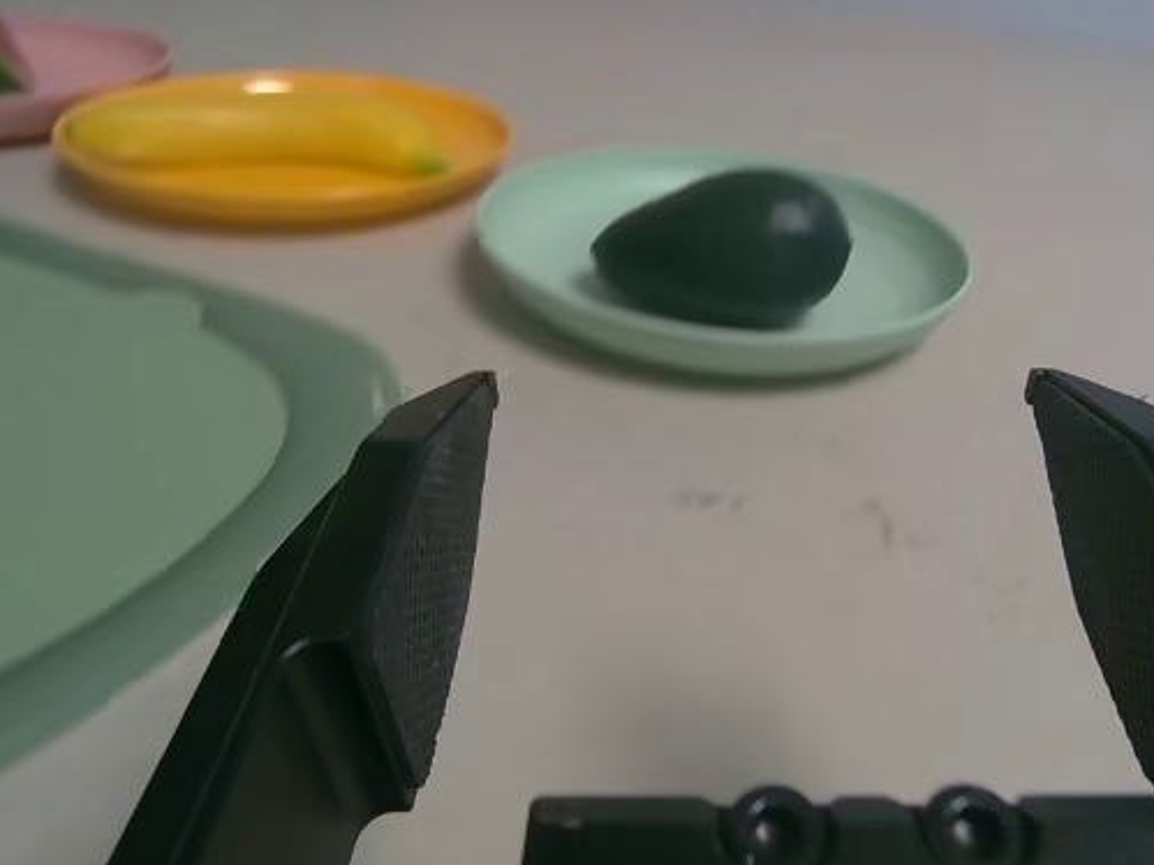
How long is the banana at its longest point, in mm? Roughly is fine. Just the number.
144

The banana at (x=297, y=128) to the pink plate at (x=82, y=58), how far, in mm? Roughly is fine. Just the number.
203

